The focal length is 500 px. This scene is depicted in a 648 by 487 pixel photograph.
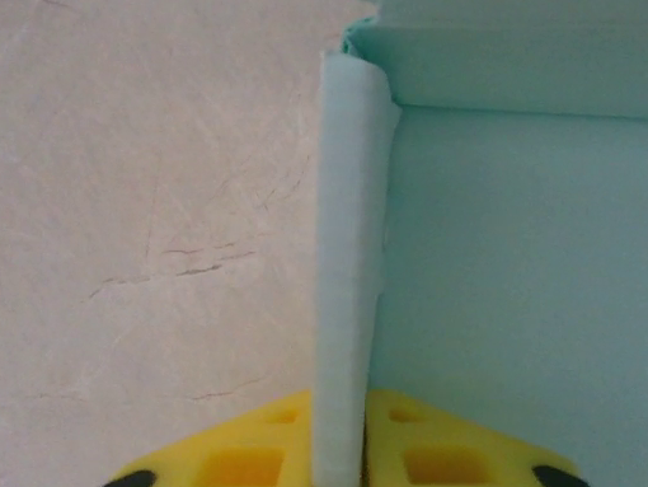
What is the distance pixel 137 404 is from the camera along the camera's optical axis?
0.113m

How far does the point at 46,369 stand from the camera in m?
0.117

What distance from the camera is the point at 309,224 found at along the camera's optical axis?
0.332ft

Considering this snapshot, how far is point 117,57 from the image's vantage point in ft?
0.348

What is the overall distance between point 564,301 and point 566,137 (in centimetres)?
3.0

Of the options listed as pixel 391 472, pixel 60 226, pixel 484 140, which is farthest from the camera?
pixel 60 226

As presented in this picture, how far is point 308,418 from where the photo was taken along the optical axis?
78mm

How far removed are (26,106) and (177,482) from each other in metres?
0.092

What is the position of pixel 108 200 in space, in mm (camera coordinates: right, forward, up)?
(-47, 110, 10)

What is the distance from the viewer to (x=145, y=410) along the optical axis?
0.113 metres

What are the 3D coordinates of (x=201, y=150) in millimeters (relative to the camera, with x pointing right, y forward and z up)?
(-26, 104, 19)

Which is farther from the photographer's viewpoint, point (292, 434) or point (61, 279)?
point (61, 279)

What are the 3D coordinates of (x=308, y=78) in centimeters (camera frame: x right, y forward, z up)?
(-0.3, 9.8, 3.3)

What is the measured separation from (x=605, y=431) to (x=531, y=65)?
0.067m

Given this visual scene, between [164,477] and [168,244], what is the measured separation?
55 millimetres

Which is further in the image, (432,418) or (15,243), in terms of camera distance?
(15,243)

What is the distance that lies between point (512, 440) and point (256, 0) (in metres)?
0.091

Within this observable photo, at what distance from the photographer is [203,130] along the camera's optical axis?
0.341 feet

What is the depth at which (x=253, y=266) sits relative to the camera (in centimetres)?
10.4

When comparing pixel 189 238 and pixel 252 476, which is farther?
pixel 189 238

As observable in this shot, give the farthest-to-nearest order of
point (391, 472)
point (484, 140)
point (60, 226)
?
point (60, 226) → point (484, 140) → point (391, 472)

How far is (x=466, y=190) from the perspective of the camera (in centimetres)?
9.1

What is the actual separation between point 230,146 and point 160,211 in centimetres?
2.1
